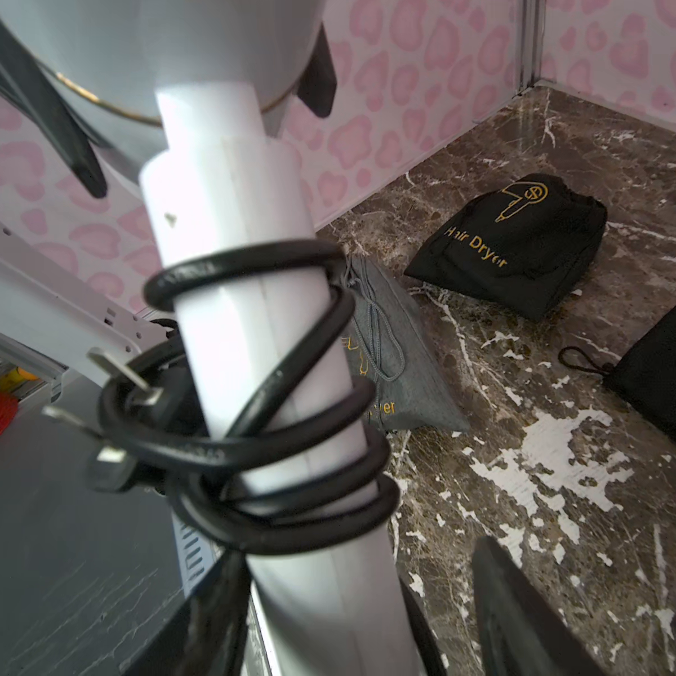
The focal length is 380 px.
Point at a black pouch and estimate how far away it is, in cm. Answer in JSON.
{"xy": [512, 252], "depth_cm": 44.3}
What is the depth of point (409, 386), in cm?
37.5
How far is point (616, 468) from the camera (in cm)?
35.1
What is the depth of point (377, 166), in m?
0.74
